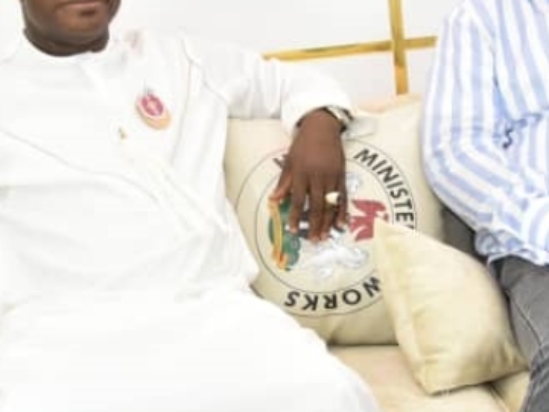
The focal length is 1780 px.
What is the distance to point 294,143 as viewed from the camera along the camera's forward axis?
3.19 m

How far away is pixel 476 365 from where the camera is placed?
9.48ft

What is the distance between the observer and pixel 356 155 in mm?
3238

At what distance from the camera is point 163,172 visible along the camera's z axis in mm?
3132

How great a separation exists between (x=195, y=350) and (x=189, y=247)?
1.06 ft

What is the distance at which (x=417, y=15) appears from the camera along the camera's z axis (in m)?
3.65

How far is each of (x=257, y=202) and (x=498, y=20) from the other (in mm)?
547

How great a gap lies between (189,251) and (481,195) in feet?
1.68

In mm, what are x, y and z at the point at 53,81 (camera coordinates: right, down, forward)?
(-395, -224, 3195)

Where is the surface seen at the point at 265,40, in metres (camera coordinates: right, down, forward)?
(-0.02, -0.34, 3.66)

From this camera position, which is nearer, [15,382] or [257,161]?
[15,382]

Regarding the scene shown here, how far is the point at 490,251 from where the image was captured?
10.2 ft

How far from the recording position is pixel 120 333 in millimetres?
2846

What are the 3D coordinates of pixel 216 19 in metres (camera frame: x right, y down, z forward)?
(-0.12, -0.38, 3.64)

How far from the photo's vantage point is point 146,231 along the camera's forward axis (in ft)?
10.1

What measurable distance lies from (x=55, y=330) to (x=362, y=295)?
58 cm

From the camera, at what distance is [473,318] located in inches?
114

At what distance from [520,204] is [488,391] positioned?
320mm

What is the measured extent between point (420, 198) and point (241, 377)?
2.12ft
